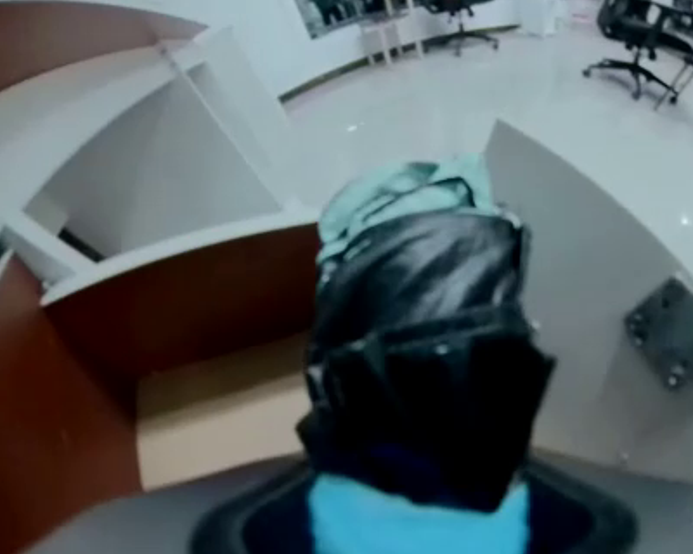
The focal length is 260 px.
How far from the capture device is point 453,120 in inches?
44.34

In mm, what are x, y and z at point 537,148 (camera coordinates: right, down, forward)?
(93, -72, 107)

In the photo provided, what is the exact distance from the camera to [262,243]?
14.3 cm

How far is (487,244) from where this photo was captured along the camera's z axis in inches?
3.48

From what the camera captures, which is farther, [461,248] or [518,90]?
[518,90]

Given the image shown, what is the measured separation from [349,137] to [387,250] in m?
1.45

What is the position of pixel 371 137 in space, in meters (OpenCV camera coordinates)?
(0.100, -0.701, 1.265)

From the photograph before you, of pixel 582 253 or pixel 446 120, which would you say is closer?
pixel 582 253

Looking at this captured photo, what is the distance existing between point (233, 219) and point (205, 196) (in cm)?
8.8

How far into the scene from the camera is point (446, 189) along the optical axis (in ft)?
0.34

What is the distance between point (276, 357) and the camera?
19.2 cm

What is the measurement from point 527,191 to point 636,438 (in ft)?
0.47

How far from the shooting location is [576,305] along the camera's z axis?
96 mm

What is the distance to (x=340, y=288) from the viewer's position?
0.317 feet

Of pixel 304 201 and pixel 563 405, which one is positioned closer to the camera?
pixel 563 405

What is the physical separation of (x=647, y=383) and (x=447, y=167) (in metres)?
0.13

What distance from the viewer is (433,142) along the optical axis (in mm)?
1062
